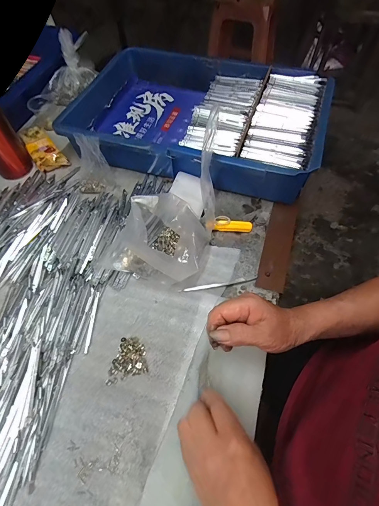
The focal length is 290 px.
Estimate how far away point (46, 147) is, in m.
0.52
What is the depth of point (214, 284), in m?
0.39
